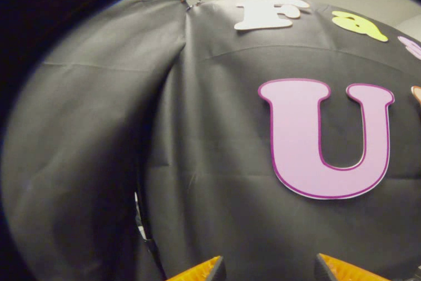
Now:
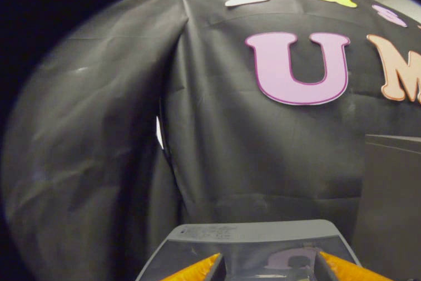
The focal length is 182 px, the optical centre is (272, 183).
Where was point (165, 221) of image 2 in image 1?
out of view
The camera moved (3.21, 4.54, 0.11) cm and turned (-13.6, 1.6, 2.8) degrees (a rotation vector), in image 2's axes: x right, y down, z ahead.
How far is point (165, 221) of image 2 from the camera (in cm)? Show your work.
Match in image 1: out of view, so can't triangulate
Estimated depth ≈ 40.2 cm
